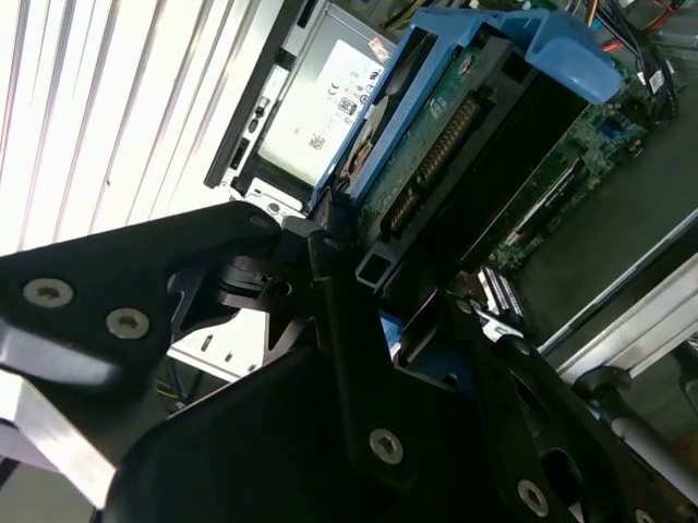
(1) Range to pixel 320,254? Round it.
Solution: 11cm
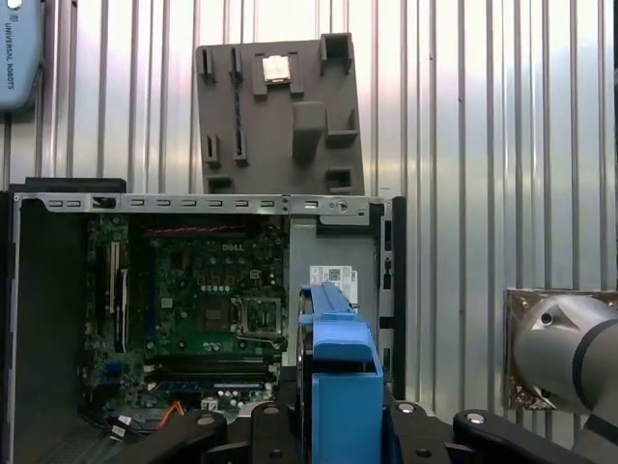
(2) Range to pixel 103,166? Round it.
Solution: 50cm
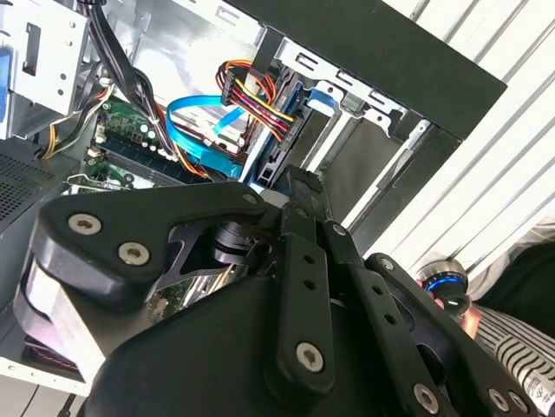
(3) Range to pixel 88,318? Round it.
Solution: 7cm
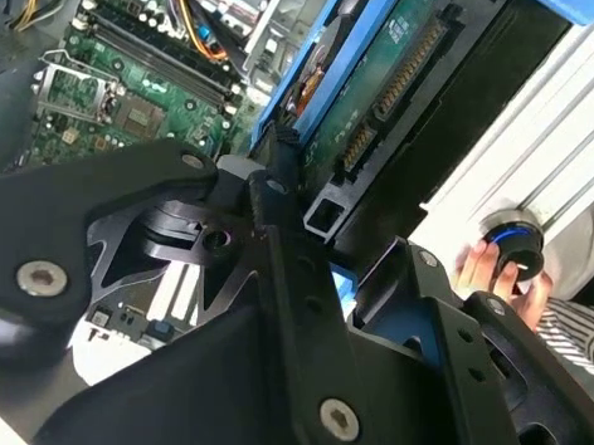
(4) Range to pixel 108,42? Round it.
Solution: 43cm
